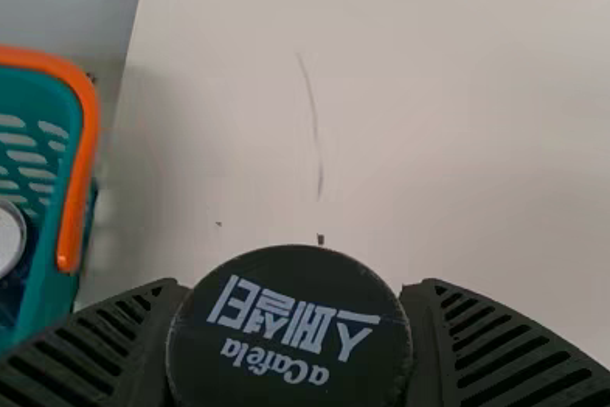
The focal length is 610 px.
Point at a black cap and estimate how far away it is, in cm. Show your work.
Pixel: (289, 348)
Edge pixels: (168, 371), (408, 371)
Size in pixels = 408 - 168 = 240 px
Actual size ≈ 3.7 cm
Depth = focal length · actual size / size in pixels = 610 · 3.7 / 240 = 9.4 cm
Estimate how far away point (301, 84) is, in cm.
38.7
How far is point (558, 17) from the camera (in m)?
0.424
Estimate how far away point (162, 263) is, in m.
0.336
